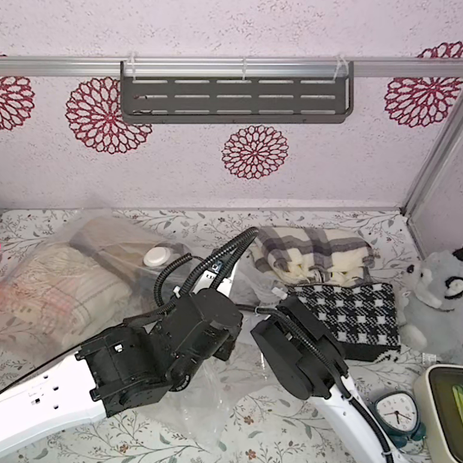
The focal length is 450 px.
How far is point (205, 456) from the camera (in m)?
0.835
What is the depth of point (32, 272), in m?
1.005
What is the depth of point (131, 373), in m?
0.453
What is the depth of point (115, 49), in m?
0.932
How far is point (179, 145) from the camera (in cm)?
112.4
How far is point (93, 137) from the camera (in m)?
1.101
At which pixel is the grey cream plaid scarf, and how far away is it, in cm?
(326, 256), 106.7 cm
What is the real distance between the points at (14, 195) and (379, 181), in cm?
100.4
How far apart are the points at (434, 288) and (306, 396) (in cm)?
39.8
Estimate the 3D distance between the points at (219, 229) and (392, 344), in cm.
50.6
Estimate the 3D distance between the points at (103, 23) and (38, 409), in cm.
76.3
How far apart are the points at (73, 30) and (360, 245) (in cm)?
78.9
